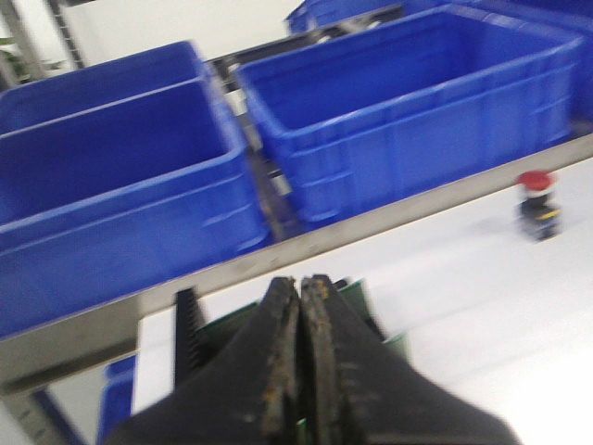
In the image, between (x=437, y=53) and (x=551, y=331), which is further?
(x=437, y=53)

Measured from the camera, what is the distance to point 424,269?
21.64 inches

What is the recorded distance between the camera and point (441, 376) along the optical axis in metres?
0.413

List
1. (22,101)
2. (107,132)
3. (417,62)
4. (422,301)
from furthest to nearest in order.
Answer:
(22,101), (417,62), (107,132), (422,301)

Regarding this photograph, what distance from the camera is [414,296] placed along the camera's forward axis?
0.515m

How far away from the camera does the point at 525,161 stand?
0.622 meters

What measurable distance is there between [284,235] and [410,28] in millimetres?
455

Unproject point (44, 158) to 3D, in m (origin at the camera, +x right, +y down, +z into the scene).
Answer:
(-0.413, -0.073, 0.753)

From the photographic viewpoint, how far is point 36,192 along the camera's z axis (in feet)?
2.543

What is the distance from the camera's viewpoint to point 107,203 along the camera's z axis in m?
0.504

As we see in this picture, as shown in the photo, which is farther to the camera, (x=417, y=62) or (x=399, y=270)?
(x=417, y=62)

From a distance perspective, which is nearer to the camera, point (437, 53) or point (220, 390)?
point (220, 390)

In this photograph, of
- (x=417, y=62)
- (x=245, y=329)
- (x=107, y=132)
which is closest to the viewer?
(x=245, y=329)

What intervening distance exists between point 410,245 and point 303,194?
0.154m

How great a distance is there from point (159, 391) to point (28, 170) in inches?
18.98

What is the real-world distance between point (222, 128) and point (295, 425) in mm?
559

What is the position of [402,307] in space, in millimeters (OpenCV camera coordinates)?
(116, 113, 503)

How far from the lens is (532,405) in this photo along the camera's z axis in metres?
0.374

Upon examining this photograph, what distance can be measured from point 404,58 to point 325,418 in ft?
2.718

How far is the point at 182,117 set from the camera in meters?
0.783

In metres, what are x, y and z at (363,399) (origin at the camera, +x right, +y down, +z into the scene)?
(0.009, 0.026, 0.062)

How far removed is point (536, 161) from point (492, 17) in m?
0.267

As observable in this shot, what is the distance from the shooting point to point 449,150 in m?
0.597
